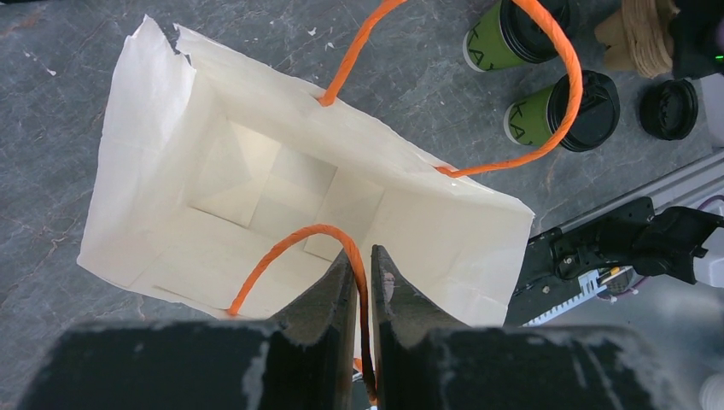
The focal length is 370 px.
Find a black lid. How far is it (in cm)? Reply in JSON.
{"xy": [669, 102], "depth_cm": 56.6}
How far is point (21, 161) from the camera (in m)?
0.366
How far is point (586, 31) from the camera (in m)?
0.534
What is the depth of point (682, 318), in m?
0.643
